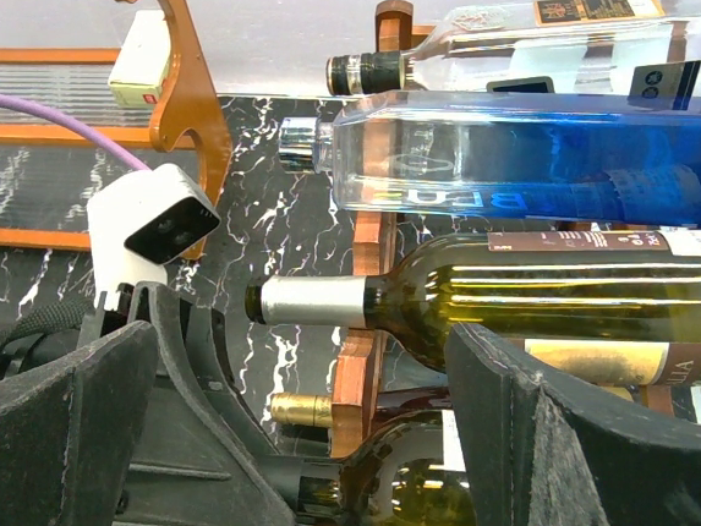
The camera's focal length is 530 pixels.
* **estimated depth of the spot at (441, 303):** 10.2 in
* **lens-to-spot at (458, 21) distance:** 14.4 in
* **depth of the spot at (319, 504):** 9.0 in
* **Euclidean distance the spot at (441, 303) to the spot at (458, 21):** 8.5 in
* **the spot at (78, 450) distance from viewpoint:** 3.9 in
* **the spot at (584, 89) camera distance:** 13.7 in
